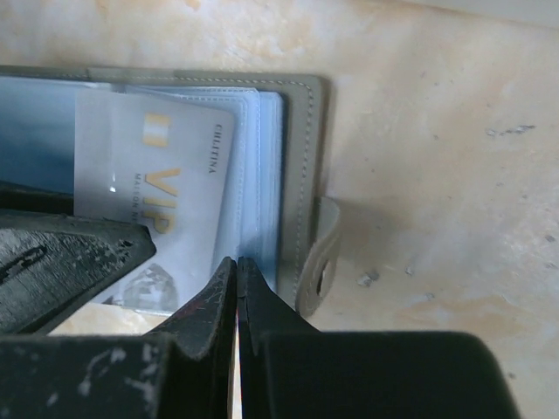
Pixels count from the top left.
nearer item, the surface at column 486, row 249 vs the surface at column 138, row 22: The surface at column 486, row 249
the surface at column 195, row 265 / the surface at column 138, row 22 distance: 0.10 meters
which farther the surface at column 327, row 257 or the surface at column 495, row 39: The surface at column 327, row 257
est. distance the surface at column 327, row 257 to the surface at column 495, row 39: 0.08 meters
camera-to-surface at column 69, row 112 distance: 0.14 meters
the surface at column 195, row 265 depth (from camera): 0.15 meters
